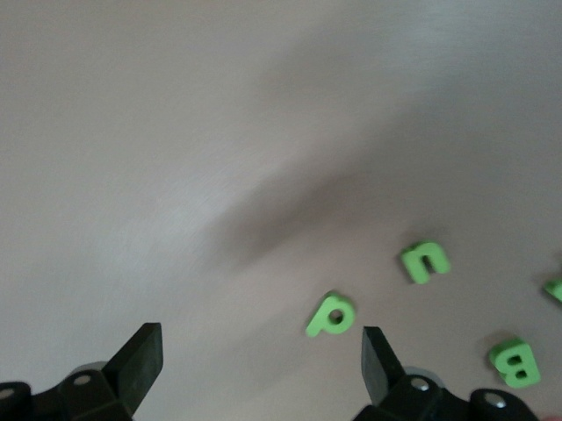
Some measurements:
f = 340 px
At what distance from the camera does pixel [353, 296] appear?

roughly 23 centimeters

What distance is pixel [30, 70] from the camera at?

roughly 21 centimeters

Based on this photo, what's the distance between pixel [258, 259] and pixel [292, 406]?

roughly 12 centimeters

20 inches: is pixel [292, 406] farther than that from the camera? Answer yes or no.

no

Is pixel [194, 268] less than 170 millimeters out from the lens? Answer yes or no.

no

